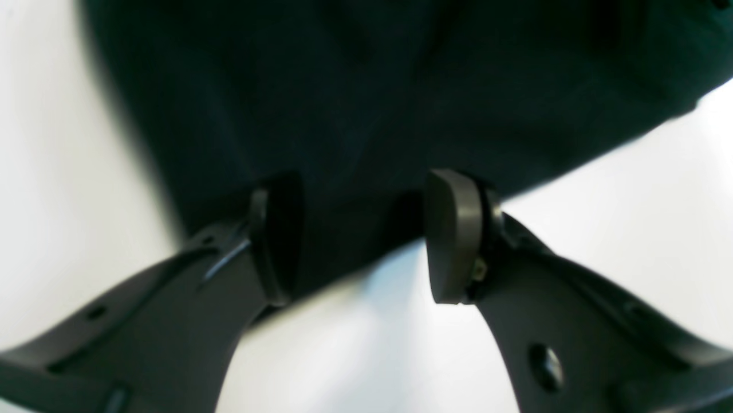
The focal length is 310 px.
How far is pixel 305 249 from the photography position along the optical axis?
108 mm

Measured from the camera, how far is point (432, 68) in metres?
0.12

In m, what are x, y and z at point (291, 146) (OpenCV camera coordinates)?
(-0.029, -0.022, 0.110)

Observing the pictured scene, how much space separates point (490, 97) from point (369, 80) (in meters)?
0.05

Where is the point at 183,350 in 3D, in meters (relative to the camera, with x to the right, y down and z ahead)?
(-0.039, 0.029, 0.064)

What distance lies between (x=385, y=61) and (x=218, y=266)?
0.09 meters

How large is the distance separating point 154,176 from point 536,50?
6.34 inches

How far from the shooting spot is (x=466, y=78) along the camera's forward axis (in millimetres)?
123

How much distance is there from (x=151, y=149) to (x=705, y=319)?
0.764 ft

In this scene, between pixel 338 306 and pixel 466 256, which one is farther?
pixel 338 306

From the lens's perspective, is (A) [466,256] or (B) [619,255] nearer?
(A) [466,256]

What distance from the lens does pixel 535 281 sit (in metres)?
0.07

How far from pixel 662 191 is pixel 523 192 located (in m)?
0.07

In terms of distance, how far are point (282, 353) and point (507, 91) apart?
0.436ft

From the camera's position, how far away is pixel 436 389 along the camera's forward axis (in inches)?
4.55

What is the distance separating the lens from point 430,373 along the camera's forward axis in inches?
4.56

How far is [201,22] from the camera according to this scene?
0.11 metres

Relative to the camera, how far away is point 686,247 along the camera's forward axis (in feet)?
0.44

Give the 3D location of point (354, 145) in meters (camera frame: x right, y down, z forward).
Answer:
(-0.006, -0.023, 0.112)

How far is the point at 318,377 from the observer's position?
0.11 m

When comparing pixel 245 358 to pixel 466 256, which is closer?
pixel 466 256
